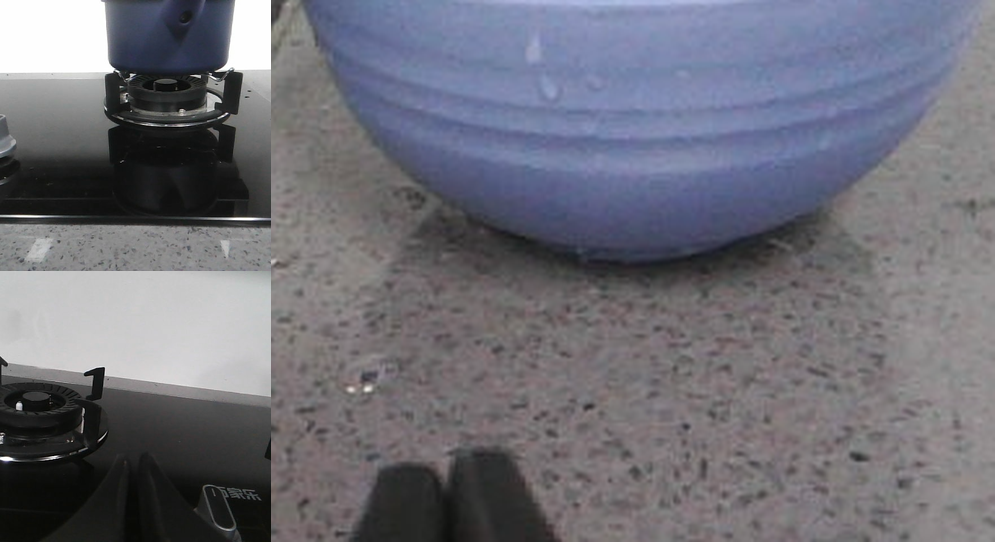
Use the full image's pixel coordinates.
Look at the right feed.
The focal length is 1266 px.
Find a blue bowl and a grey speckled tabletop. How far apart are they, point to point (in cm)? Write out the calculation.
Blue bowl: at (653, 24), depth ≈ 20.2 cm
Grey speckled tabletop: at (859, 494), depth ≈ 20.8 cm
Difference in the image plane ≈ 8.3 cm
Depth difference = 20.8 - 20.2 = 0.6 cm
Straight-line distance = sqrt(difference in the image plane^2 + depth difference^2) = sqrt(8.3^2 + 0.6^2) = 8.3 cm
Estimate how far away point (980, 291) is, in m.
0.257
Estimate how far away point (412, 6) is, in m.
0.214
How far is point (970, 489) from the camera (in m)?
0.208
